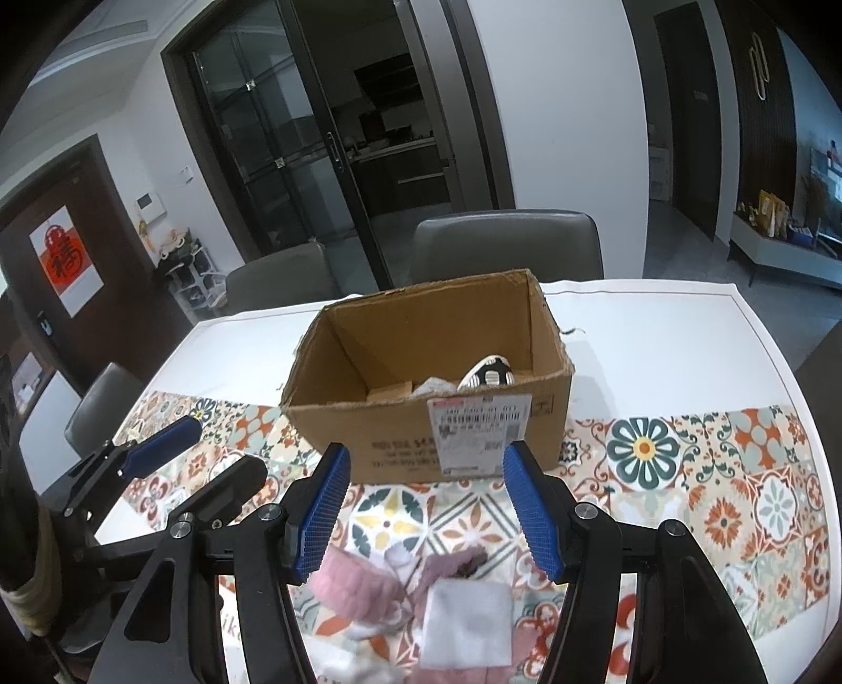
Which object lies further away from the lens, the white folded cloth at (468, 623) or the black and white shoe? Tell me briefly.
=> It's the black and white shoe.
